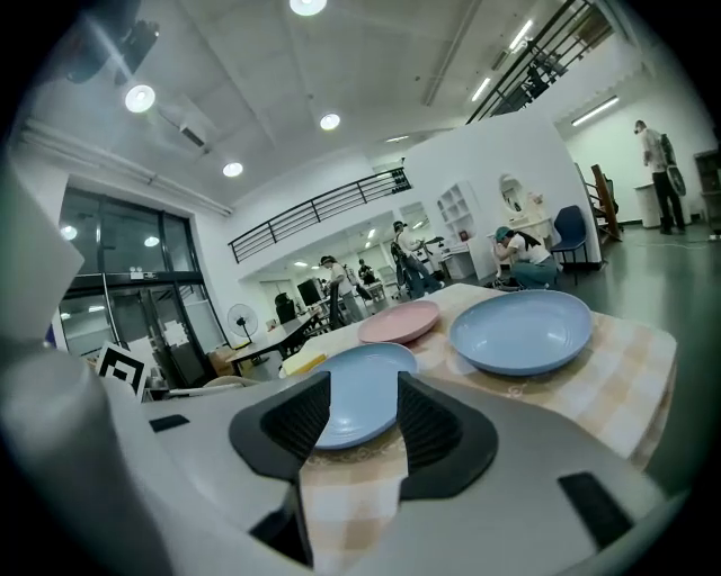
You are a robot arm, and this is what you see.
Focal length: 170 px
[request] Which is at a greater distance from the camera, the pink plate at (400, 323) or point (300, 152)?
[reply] point (300, 152)
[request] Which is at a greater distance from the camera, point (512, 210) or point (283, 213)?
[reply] point (283, 213)
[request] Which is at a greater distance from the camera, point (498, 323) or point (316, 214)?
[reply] point (316, 214)
